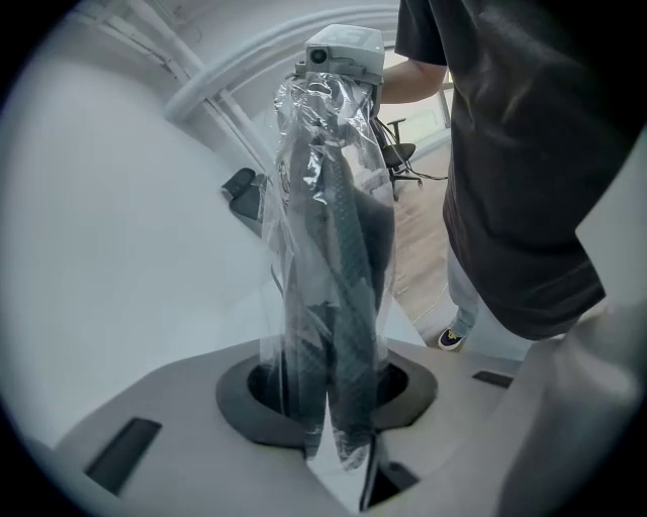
Input: What distance separates the spot at (252, 148) from the camera in cm?
Output: 133
Input: From where this photo was taken, how far away is the spot at (388, 157) in cm?
Output: 135
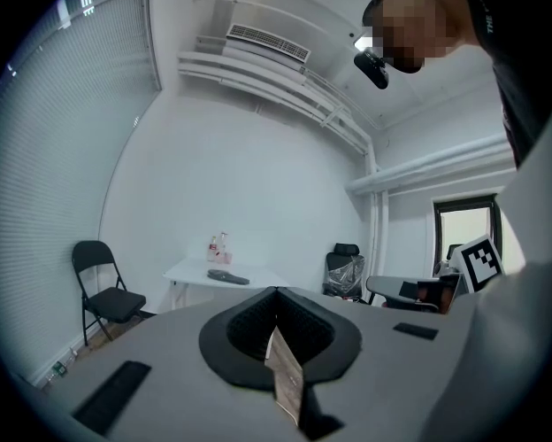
Input: What distance separates the spot at (200, 155) from the camera in cm?
Output: 123
Input: From where this photo was taken, how far away is the spot at (315, 135) in cm?
Output: 190
